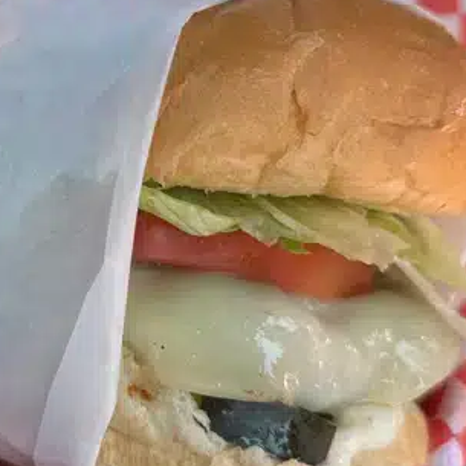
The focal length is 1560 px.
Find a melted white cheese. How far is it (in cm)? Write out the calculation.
Pixel: (286, 343)
Edges: (127, 321), (454, 367)
Size in pixels = √((454 − 127)² + (367 − 321)²) = 330 px
True size ≈ 5.8 cm
Depth = focal length × true size ÷ size in pixels = 1560 × 5.8 ÷ 330 = 27.4 cm
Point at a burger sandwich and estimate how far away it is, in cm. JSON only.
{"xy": [298, 265], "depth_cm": 28.3}
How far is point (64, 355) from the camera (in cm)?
26.5
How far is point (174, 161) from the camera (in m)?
0.269
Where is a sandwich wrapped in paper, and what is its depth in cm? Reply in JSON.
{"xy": [182, 245], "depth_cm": 28.0}
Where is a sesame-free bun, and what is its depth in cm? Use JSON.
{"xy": [326, 103], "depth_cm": 27.0}
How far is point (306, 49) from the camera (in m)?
0.274
